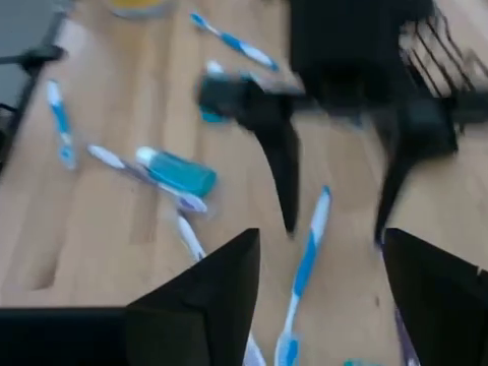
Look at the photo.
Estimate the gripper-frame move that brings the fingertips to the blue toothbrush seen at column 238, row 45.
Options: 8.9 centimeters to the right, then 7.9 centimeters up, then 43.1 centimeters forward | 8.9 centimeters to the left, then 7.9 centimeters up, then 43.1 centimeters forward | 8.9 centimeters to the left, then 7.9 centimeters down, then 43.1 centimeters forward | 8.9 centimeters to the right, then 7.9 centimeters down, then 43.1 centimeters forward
8.9 centimeters to the left, then 7.9 centimeters up, then 43.1 centimeters forward
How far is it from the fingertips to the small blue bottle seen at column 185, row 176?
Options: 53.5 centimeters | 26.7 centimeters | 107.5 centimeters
26.7 centimeters
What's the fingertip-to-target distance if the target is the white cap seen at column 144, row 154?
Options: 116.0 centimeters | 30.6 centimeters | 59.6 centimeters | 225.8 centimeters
30.6 centimeters
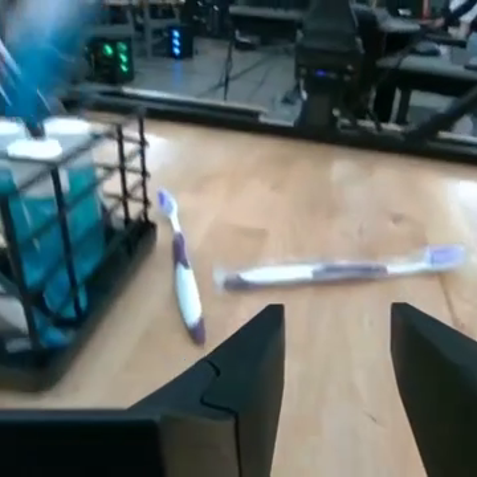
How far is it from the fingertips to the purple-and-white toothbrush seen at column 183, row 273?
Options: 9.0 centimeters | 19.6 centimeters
19.6 centimeters
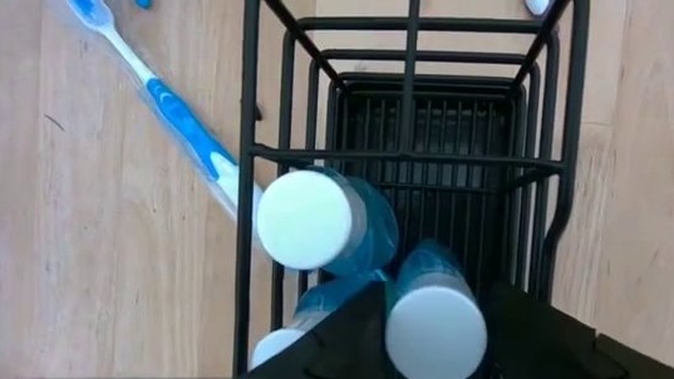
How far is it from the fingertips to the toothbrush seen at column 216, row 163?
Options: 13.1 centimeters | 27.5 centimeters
13.1 centimeters
